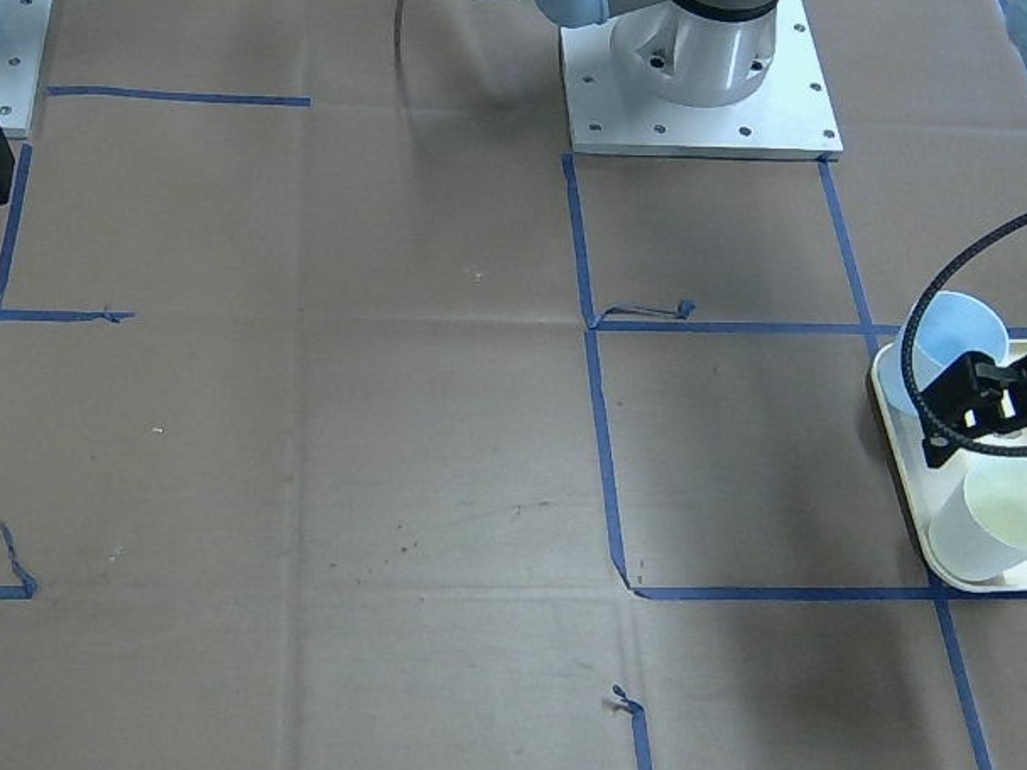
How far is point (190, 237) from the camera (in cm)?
100.5
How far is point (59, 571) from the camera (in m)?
0.856
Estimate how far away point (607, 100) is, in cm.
109.4
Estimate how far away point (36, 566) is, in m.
0.855
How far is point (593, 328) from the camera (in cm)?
98.4
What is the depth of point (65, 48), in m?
1.108
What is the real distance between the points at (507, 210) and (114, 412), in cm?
38.5
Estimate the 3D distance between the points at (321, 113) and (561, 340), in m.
0.317
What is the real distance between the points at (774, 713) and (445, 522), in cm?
26.9
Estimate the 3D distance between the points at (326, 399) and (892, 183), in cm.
57.1
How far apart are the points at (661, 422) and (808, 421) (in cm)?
12.0
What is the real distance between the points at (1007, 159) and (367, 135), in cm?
59.7
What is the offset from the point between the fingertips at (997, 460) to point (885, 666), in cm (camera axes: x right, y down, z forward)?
-4.6, 15.1, 6.7
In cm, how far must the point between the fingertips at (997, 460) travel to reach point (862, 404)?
17.9
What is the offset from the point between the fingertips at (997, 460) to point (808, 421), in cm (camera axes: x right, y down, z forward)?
-6.6, -2.5, 16.7
